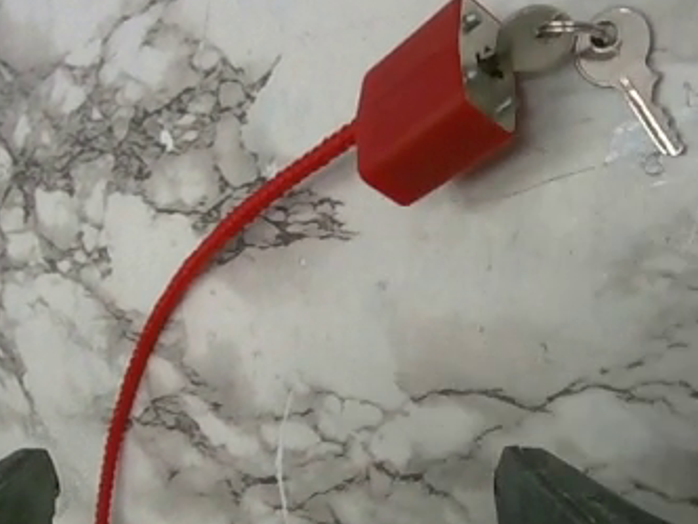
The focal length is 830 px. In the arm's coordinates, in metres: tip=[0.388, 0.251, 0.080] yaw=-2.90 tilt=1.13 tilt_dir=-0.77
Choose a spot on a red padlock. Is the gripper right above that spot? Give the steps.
Red padlock: pixel (438, 110)
Going straight down, the gripper lands at: (477, 439)
Gap right in the image ≈ 0.012 m (measured parallel to the ground, though from here the point appears left of the landing spot)
Gap up in the image ≈ 0.067 m
Image right, in the arm's axes = (cos(yaw), sin(yaw)) = (cos(-2.90), sin(-2.90)) = (-0.971, -0.239)
Image up, in the arm's axes = (-sin(yaw), cos(yaw)) = (0.239, -0.971)
Move = gap right · image right + gap up · image up = 0.012 · (-0.971, -0.239) + 0.067 · (0.239, -0.971) = (0.004, -0.068) m
Goal = tip + move = (0.388, 0.251) + (0.004, -0.068) = (0.392, 0.183) m
Distance to move = √(0.004² + (-0.068)²) = 0.068 m
Lined up (within 0.02 m)? 0.068 ≥ 0.02, so no
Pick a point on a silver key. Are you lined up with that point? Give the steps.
Silver key: pixel (614, 62)
Going straight down, the gripper lands at: (477, 439)
Gap right in the image ≈ 0.036 m
Gap up in the image ≈ 0.077 m
Image right, in the arm's axes = (cos(yaw), sin(yaw)) = (cos(-2.90), sin(-2.90)) = (-0.971, -0.239)
Image up, in the arm's axes = (-sin(yaw), cos(yaw)) = (0.239, -0.971)
Move = gap right · image right + gap up · image up = 0.036 · (-0.971, -0.239) + 0.077 · (0.239, -0.971) = (-0.017, -0.083) m
Goal = tip + move = (0.388, 0.251) + (-0.017, -0.083) = (0.371, 0.168) m
Distance to move = √((-0.017)² + (-0.083)²) = 0.085 m
Lined up (within 0.02 m)? 0.085 ≥ 0.02, so no
